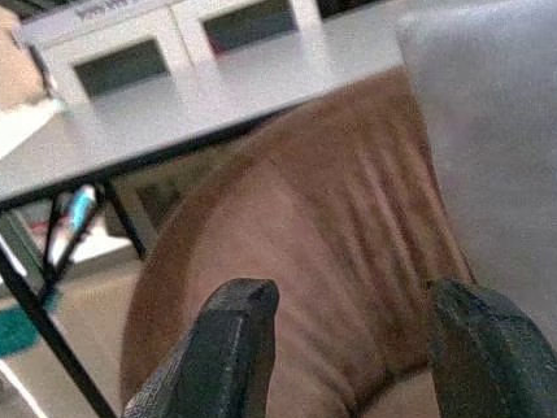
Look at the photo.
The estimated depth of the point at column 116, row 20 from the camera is 135 cm.
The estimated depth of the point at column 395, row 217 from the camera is 65 cm.
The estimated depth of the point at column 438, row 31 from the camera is 36 cm.
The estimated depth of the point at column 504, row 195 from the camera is 34 cm.
